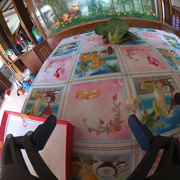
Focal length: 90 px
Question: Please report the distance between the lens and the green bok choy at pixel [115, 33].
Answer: The estimated depth of the green bok choy at pixel [115, 33] from the camera is 24.4 cm.

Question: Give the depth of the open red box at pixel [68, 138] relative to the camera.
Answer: Along the camera's viewing axis, the open red box at pixel [68, 138] is 11.5 cm out.

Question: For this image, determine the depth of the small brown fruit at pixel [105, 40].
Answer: The camera is separated from the small brown fruit at pixel [105, 40] by 29.0 cm.

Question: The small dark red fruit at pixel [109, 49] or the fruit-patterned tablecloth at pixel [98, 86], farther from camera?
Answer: Between the small dark red fruit at pixel [109, 49] and the fruit-patterned tablecloth at pixel [98, 86], the greater distance from the camera belongs to the small dark red fruit.

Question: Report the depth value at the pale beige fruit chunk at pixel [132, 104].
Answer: The pale beige fruit chunk at pixel [132, 104] sits 12.2 cm from the camera.

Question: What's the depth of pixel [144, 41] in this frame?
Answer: Along the camera's viewing axis, pixel [144, 41] is 25.6 cm out.

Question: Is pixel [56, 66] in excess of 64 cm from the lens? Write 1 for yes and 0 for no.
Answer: 0

